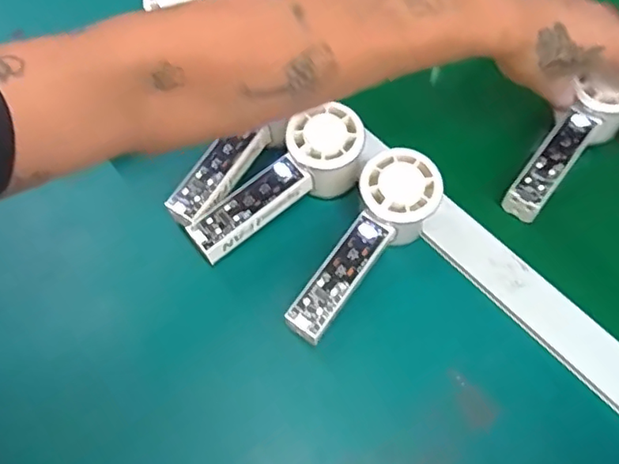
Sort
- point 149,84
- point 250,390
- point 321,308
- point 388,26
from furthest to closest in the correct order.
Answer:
1. point 250,390
2. point 321,308
3. point 388,26
4. point 149,84

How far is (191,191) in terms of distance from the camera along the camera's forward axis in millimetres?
423

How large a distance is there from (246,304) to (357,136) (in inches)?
6.89

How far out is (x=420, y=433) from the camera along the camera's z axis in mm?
439

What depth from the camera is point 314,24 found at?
1.003ft

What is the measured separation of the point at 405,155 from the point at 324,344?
6.88 inches

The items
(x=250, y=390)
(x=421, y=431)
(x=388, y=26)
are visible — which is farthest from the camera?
(x=250, y=390)

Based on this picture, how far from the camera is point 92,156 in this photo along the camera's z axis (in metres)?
0.275

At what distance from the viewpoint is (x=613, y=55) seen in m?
0.387

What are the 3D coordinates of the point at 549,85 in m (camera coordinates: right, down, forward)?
(0.173, -0.106, 0.411)

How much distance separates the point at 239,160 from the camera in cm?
43.6

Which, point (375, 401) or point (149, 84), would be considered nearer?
point (149, 84)

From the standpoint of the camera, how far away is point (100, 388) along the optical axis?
1.547 ft

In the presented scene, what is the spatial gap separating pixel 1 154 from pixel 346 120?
0.253 metres

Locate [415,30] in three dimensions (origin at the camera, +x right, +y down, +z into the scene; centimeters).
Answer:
(6.1, -11.6, 32.7)

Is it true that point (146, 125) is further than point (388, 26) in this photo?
No

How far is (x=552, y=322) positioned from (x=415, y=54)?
21.8cm

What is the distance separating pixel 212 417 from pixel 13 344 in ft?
0.556

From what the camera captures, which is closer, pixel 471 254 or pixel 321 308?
pixel 321 308

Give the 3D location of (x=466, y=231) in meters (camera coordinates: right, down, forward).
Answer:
(0.124, -0.001, 0.452)

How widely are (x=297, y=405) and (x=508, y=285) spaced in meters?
0.195

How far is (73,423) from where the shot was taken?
464mm

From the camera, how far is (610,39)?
0.382 metres
